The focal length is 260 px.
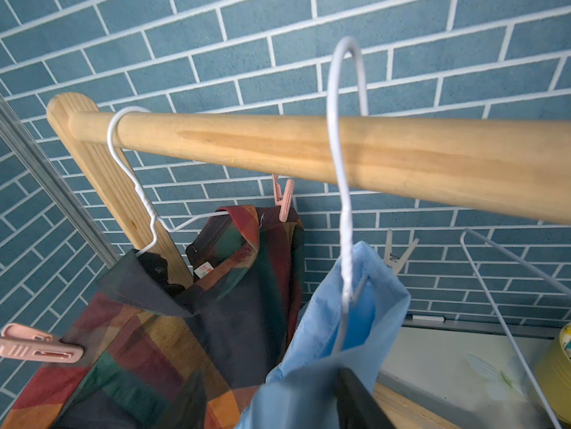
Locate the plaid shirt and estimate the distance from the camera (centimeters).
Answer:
[139, 353], 25.0 centimeters

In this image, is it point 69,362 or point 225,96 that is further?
point 225,96

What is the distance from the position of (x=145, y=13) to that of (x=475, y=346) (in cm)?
82.4

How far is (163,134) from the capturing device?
0.570 ft

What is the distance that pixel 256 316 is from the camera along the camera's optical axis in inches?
13.04

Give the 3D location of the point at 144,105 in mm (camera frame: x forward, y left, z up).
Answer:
(449, 245, 174)

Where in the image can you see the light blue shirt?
(379, 299)

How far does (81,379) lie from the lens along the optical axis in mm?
218

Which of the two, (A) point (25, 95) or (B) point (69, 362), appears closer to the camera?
(B) point (69, 362)

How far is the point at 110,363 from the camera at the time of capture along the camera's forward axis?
23.4 centimetres

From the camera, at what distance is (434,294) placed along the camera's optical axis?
60.6cm

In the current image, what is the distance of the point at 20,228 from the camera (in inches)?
20.40

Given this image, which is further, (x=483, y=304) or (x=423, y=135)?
(x=483, y=304)

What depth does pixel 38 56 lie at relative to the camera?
1.389 feet

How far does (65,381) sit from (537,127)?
335mm

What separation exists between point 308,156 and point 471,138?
5.7 cm

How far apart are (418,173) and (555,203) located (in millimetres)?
36

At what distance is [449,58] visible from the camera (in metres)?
0.36

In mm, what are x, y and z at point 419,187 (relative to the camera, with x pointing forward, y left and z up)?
(101, -48, 9)
